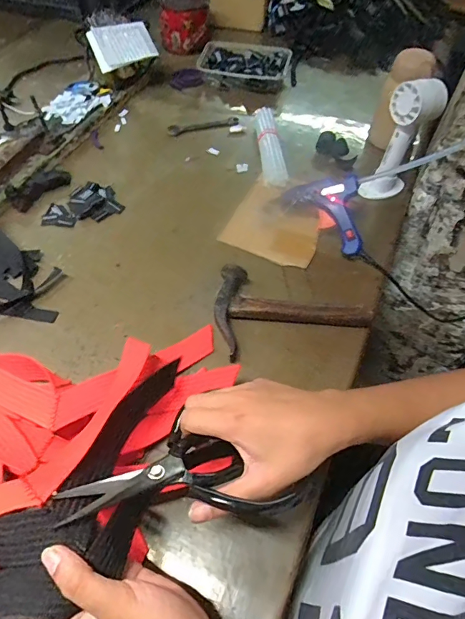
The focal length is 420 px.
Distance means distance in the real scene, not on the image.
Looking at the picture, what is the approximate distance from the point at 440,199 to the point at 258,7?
2.126 feet

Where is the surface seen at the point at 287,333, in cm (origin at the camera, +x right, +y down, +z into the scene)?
(6.6, 2.9, 50.1)

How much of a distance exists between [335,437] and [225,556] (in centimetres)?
15.9

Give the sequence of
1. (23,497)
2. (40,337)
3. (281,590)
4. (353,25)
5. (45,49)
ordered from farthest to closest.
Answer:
(45,49), (353,25), (40,337), (281,590), (23,497)

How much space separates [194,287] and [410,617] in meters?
0.393

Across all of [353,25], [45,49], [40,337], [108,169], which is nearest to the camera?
[40,337]

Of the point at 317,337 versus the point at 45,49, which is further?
the point at 45,49

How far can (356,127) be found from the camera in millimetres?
748

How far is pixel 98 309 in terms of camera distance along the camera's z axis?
51.9cm

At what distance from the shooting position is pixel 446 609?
217 millimetres

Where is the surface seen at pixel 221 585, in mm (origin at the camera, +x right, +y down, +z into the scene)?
(-10, 240, 361)

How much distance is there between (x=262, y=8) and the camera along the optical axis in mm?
925

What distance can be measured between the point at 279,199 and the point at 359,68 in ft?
1.846

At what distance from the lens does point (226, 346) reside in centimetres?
49.1

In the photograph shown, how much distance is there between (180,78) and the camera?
810mm

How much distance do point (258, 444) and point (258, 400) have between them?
0.034 metres

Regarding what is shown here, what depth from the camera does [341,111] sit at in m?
0.793

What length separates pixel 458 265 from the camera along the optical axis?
2.006 feet

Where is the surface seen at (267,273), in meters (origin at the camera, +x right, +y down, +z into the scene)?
(0.047, -0.048, 0.557)

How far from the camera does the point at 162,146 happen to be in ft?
2.398

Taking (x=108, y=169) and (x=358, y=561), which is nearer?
(x=358, y=561)

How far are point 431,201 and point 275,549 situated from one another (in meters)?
0.521

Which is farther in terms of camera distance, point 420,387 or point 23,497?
point 420,387
